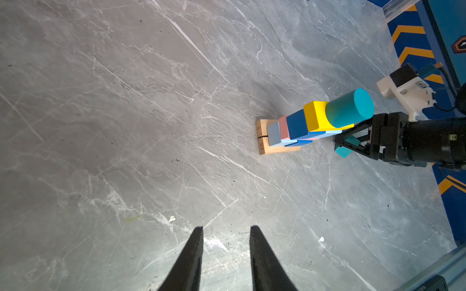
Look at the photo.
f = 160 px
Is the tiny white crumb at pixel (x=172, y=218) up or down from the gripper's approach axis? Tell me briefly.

Shift down.

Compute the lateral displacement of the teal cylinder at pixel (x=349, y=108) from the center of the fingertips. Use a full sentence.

To line the gripper up with the teal cylinder at pixel (x=349, y=108), it needs to move 12.2 cm to the right.

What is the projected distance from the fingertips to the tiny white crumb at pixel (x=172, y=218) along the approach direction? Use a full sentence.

In the gripper's forward direction, the gap from the tips to the tiny white crumb at pixel (x=172, y=218) measures 8.0 cm.

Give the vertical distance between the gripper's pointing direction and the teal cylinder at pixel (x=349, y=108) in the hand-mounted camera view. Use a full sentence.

In the gripper frame, the vertical correction needed to align with the teal cylinder at pixel (x=349, y=108) is 4.4 cm up.

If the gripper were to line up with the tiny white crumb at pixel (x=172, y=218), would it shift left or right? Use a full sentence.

In the photo, the tiny white crumb at pixel (x=172, y=218) is found to the left of the gripper.

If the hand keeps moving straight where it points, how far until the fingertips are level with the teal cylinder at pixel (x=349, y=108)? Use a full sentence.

The forward distance from the fingertips along the approach axis to the teal cylinder at pixel (x=349, y=108) is 9.5 cm.

